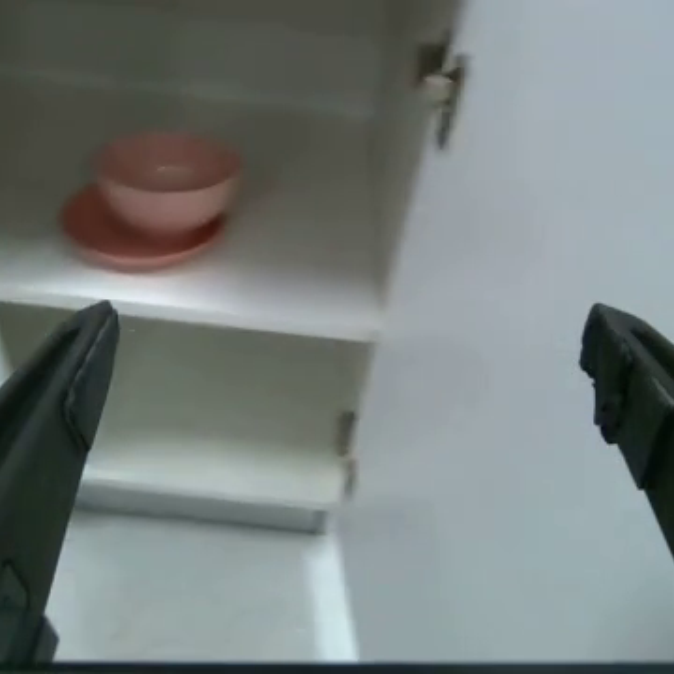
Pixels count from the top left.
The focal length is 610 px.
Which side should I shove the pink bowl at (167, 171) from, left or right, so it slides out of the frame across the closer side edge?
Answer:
Right
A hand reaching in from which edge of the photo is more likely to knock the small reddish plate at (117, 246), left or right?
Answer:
Left
